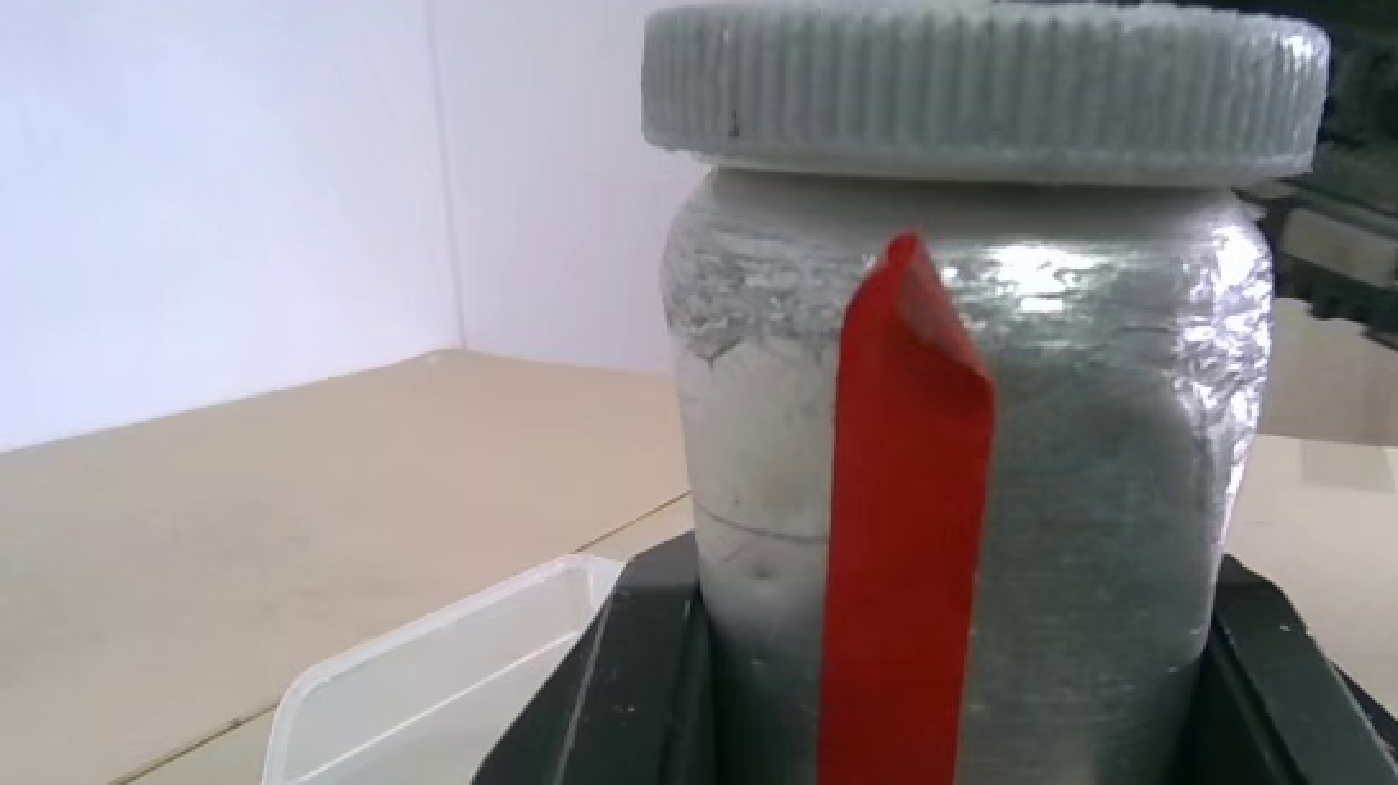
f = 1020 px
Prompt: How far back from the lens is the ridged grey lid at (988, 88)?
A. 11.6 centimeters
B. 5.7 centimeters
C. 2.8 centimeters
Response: B

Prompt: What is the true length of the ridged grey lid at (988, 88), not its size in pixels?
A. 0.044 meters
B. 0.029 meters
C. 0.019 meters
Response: A

